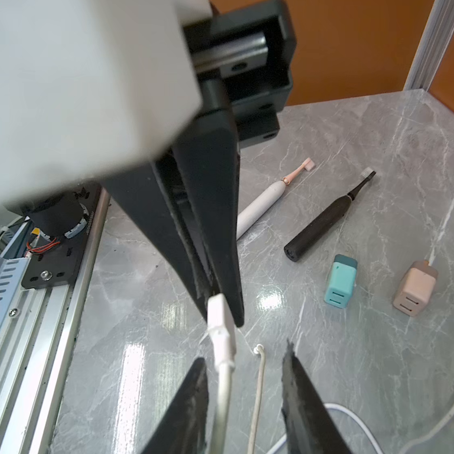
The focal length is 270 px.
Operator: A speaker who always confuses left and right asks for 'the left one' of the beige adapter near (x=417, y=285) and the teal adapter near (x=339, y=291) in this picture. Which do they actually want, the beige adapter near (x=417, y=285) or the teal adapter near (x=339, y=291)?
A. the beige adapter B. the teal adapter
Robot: A
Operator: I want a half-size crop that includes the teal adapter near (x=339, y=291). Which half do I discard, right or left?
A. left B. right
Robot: A
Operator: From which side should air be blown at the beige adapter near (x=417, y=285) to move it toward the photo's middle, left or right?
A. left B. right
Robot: B
